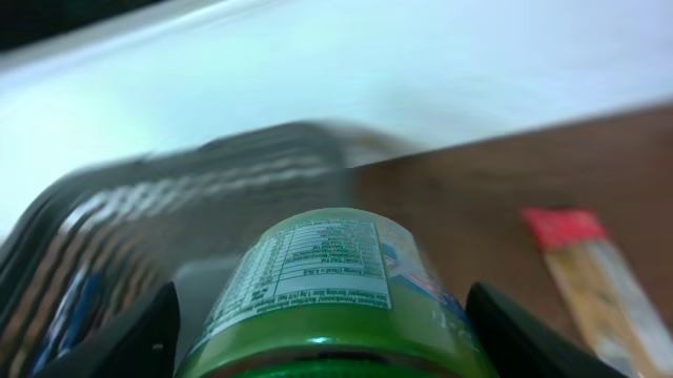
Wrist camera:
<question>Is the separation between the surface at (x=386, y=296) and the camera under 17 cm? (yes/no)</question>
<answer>Yes</answer>
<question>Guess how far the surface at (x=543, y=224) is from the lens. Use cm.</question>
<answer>51.4</answer>
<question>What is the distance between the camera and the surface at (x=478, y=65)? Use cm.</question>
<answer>53.3</answer>
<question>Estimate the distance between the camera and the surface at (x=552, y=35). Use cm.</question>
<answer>49.6</answer>
